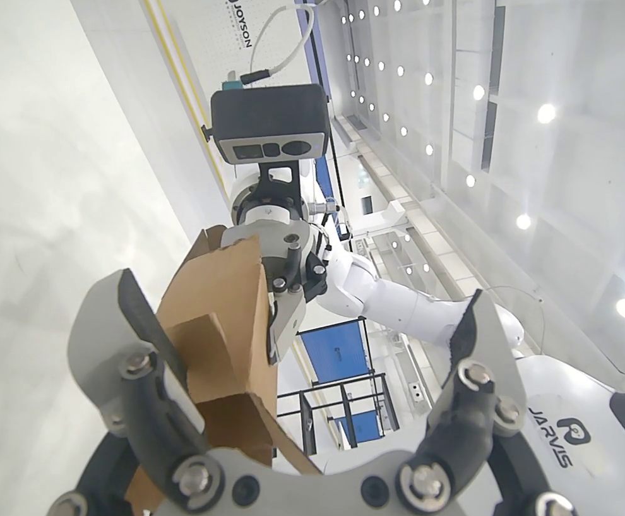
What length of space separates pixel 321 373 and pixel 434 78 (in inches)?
217.75

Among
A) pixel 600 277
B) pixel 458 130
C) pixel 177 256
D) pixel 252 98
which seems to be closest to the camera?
pixel 252 98

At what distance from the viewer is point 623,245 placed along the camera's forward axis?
307.2 cm

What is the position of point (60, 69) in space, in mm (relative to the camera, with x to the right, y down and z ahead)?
(-322, -243, 378)

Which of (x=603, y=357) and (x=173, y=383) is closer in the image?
(x=173, y=383)

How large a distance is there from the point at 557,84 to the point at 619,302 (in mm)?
2594

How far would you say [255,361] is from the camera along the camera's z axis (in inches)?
5.51

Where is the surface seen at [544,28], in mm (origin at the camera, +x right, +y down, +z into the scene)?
(2665, -2645, 3358)

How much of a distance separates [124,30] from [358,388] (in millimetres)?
3938

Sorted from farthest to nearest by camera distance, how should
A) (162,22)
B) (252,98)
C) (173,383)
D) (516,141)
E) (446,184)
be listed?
1. (446,184)
2. (516,141)
3. (162,22)
4. (252,98)
5. (173,383)

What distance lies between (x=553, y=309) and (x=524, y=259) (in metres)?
0.840

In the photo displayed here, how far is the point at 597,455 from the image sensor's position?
0.946 ft

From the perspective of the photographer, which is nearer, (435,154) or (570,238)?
(570,238)

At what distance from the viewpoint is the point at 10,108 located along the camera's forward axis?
292 millimetres

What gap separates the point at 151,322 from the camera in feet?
0.300

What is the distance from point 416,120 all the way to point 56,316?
7.114 m

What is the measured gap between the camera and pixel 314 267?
0.217 m

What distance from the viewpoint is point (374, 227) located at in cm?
663.3

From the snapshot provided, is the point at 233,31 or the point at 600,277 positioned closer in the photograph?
the point at 233,31

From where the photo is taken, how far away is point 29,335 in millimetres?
259

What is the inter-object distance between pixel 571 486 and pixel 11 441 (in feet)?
1.724

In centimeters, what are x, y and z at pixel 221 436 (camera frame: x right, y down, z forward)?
(-3.8, 7.5, 12.1)

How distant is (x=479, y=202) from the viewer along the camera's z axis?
5156mm
